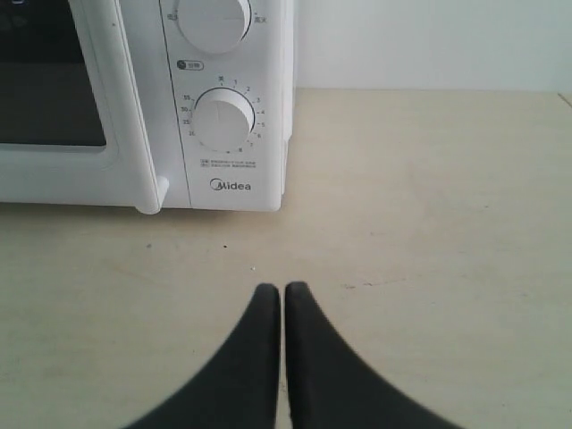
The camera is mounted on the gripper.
Prompt: Check if the knob panel at (x=225, y=121) is closer to camera than the surface at (x=464, y=26). Return a boolean.
Response: true

Prompt: Check if the surface at (x=345, y=349) is closer to camera than the surface at (x=101, y=257). Return a boolean.
Response: true

Prompt: Check if the surface at (x=420, y=72) is closer to camera than the surface at (x=288, y=214). Return a boolean.
Response: false

Prompt: I'd like the distance from the camera to the surface at (x=354, y=161). (in centimeters) Round it. Tell me briefly.
Response: 51 cm.

Prompt: I'd like the distance from the camera to the surface at (x=470, y=176). (in centimeters) Round it. Tell me briefly.
Response: The depth is 48 cm.

